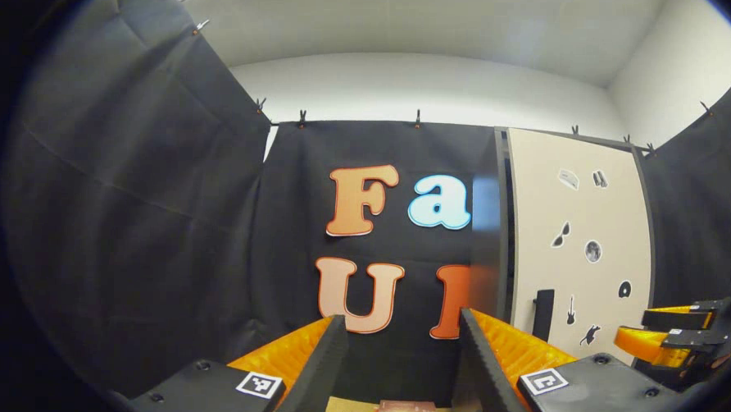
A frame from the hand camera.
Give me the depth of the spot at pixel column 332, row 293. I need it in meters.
0.890 m
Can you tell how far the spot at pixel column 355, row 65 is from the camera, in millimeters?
2101 mm
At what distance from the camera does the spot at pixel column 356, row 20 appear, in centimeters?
171.3 cm
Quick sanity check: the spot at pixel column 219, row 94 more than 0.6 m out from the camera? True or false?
true
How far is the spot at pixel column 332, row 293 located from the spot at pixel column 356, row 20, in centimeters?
229.7 cm
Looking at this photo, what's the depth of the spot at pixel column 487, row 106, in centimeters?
179.0 cm
